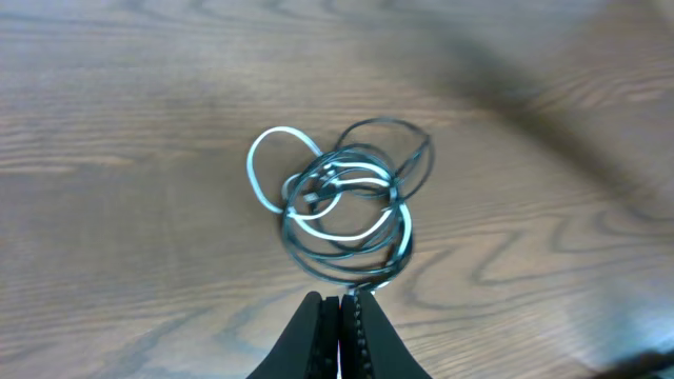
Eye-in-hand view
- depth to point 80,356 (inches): 12.7
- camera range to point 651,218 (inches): 21.1
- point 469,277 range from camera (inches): 17.1
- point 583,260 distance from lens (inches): 18.9
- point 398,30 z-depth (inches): 22.6
